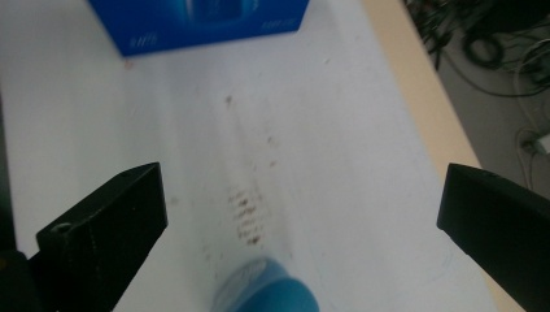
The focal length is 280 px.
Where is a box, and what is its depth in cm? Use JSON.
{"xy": [149, 25], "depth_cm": 32.2}
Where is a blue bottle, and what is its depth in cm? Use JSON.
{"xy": [260, 289], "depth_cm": 18.2}
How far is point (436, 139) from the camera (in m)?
0.41
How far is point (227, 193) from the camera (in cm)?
33.9
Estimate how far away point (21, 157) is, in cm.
31.5
